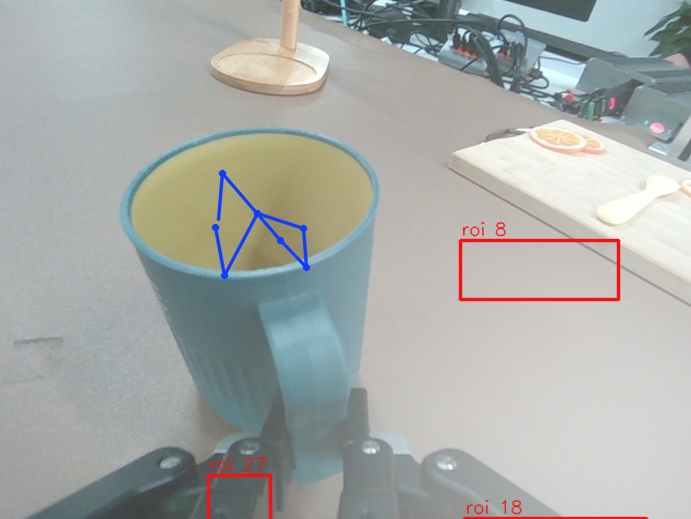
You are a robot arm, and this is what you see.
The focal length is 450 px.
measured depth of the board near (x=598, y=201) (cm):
38.5
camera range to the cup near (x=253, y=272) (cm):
11.2
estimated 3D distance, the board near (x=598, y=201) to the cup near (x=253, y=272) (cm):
37.0
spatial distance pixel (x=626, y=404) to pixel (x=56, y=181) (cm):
38.3
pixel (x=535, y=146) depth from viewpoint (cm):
46.5
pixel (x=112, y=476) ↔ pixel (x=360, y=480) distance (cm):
5.9
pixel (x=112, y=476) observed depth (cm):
10.4
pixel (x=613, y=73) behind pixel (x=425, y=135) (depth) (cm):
23.8
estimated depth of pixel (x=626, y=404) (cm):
23.3
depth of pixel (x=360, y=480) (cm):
10.1
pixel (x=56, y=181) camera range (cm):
31.1
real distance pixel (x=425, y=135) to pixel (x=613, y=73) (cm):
45.8
